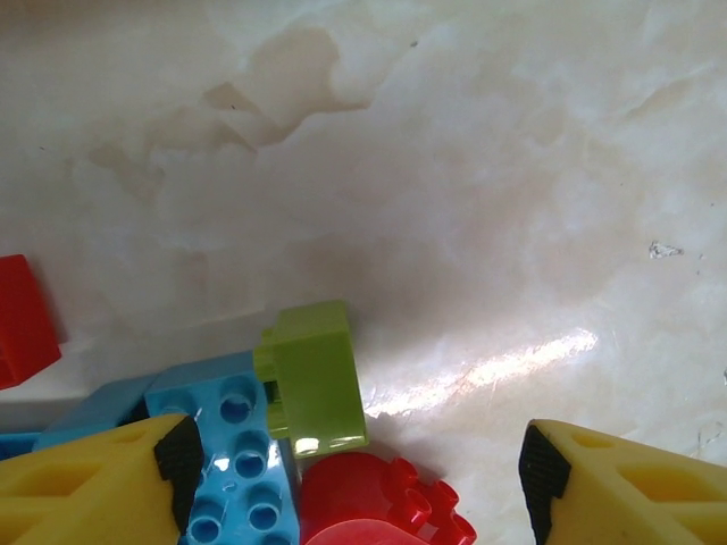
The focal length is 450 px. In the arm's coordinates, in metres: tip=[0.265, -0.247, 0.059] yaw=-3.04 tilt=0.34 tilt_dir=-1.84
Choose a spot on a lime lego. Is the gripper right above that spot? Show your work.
Lime lego: pixel (314, 382)
Going straight down, the gripper lands at: (351, 407)
Offset right in the picture ≈ -0.009 m
Offset up in the picture ≈ 0.007 m
Picture right, in the arm's axes = (cos(yaw), sin(yaw)) = (cos(-3.04), sin(-3.04)) = (-0.995, -0.101)
Picture up, in the arm's axes = (-sin(yaw), cos(yaw)) = (0.101, -0.995)
Move = offset right × picture right + offset up × picture up = -0.009 × (-0.995, -0.101) + 0.007 × (0.101, -0.995) = (0.010, -0.006) m
Goal = tip + move = (0.265, -0.247) + (0.010, -0.006) = (0.275, -0.253) m
Length of the move = √(0.010² + (-0.006)²) = 0.012 m
Lined up (within 0.02 m)? 0.012 < 0.02, so yes
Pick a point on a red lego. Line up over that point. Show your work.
Red lego: pixel (374, 499)
Going straight down, the gripper lands at: (351, 407)
Offset right in the picture ≈ 0.008 m
Offset up in the picture ≈ -0.032 m
Picture right, in the arm's axes = (cos(yaw), sin(yaw)) = (cos(-3.04), sin(-3.04)) = (-0.995, -0.101)
Picture up, in the arm's axes = (-sin(yaw), cos(yaw)) = (0.101, -0.995)
Move = offset right × picture right + offset up × picture up = 0.008 × (-0.995, -0.101) + (-0.032) × (0.101, -0.995) = (-0.011, 0.031) m
Goal = tip + move = (0.265, -0.247) + (-0.011, 0.031) = (0.254, -0.216) m
Length of the move = √((-0.011)² + 0.031²) = 0.033 m
Lined up before moving (within 0.02 m)? 0.033 ≥ 0.02, so no
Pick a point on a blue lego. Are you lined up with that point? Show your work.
Blue lego: pixel (232, 454)
Going straight down, the gripper lands at: (351, 407)
Offset right in the picture ≈ -0.031 m
Offset up in the picture ≈ -0.018 m
Picture right, in the arm's axes = (cos(yaw), sin(yaw)) = (cos(-3.04), sin(-3.04)) = (-0.995, -0.101)
Picture up, in the arm's axes = (-sin(yaw), cos(yaw)) = (0.101, -0.995)
Move = offset right × picture right + offset up × picture up = -0.031 × (-0.995, -0.101) + (-0.018) × (0.101, -0.995) = (0.029, 0.021) m
Goal = tip + move = (0.265, -0.247) + (0.029, 0.021) = (0.294, -0.226) m
Length of the move = √(0.029² + 0.021²) = 0.036 m
Lined up (within 0.02 m)? 0.036 ≥ 0.02, so no
